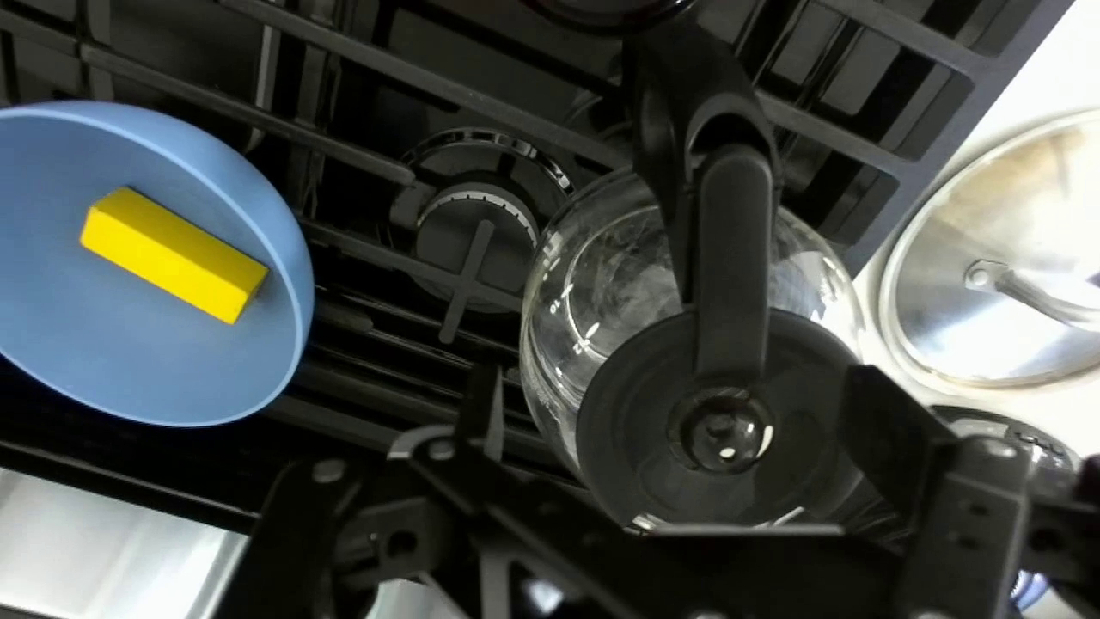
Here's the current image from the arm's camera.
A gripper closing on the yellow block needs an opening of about 1.4 inches.
